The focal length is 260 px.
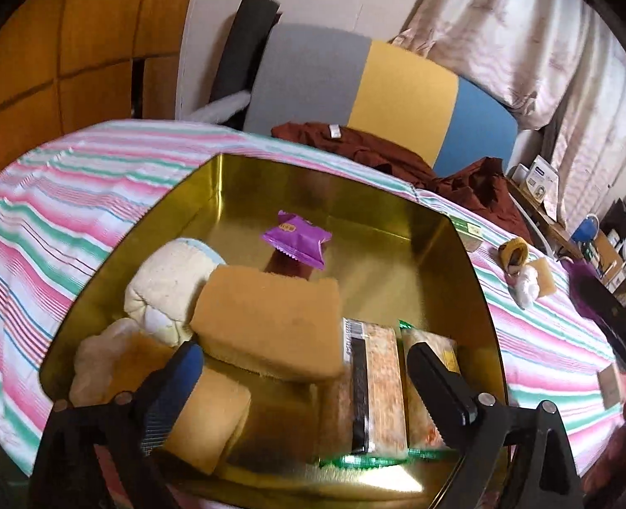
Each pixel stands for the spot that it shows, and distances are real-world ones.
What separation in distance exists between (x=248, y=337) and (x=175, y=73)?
4.699 feet

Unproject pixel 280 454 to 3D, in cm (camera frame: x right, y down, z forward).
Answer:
(-1.9, 11.8, 11.7)

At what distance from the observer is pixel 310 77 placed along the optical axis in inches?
30.73

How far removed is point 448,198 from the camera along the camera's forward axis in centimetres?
69.2

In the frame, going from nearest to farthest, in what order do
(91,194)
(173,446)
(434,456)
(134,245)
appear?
(173,446), (434,456), (134,245), (91,194)

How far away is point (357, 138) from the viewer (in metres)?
0.844

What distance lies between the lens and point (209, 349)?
0.132 metres

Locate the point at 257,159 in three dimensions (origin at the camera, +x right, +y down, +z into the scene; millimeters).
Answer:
(-60, -105, 263)

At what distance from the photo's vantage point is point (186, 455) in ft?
0.266

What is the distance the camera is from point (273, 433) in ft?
0.413

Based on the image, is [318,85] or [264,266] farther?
[318,85]

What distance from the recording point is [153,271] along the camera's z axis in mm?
136

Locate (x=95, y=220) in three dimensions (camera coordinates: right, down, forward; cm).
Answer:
(-24.3, -4.3, 20.9)

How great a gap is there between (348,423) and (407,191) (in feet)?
1.258

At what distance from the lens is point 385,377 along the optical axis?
14.4 centimetres

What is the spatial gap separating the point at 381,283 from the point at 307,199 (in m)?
0.124

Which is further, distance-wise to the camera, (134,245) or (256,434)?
(134,245)

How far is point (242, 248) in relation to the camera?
0.763 ft

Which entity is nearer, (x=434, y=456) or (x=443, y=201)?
(x=434, y=456)

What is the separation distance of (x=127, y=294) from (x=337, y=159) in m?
0.402

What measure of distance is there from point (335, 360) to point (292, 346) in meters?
0.024

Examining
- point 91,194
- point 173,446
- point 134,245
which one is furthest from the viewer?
point 91,194

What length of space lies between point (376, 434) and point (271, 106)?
0.999 metres
